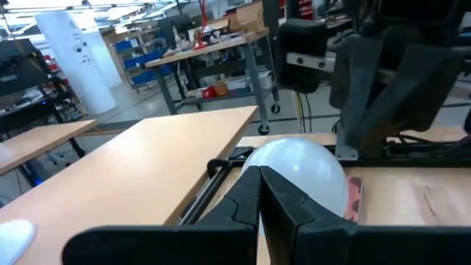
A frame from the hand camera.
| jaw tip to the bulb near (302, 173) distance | 3.3 centimeters |
